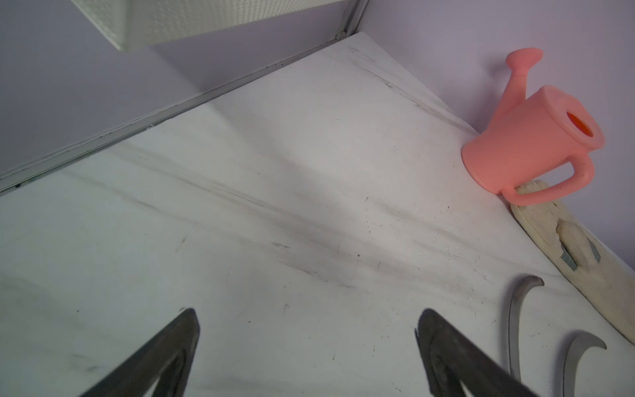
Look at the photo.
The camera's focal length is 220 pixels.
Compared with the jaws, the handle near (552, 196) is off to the right.
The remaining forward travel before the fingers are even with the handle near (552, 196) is 19.6 cm.
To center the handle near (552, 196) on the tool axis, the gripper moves 31.3 cm to the right and 4.4 cm down.
